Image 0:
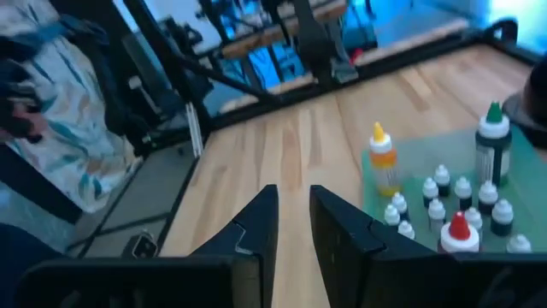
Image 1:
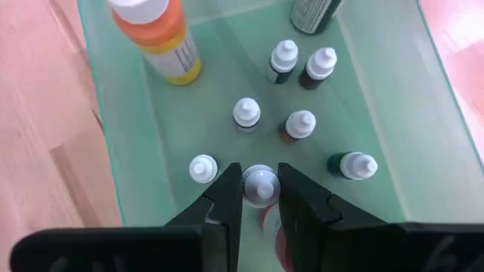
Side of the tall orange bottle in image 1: left.
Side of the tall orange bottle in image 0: right.
